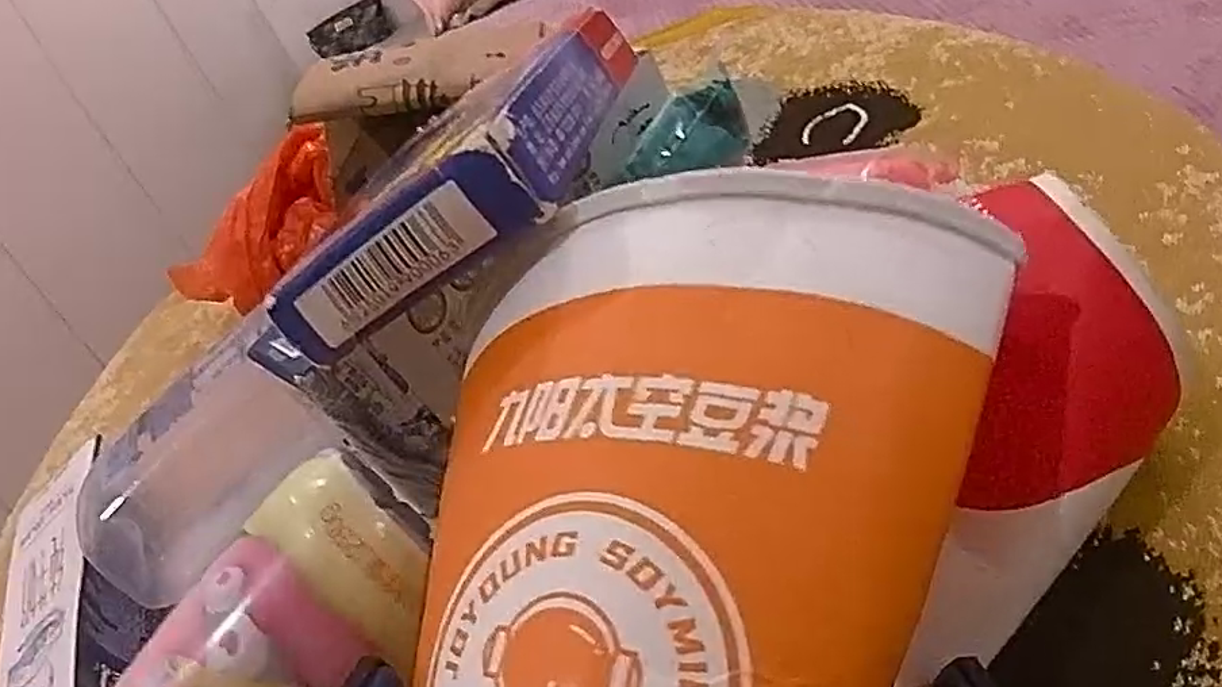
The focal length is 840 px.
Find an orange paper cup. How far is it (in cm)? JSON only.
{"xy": [718, 413], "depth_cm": 9.7}
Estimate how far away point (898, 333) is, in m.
0.098
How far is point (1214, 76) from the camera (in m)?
0.520
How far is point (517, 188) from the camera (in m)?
0.118
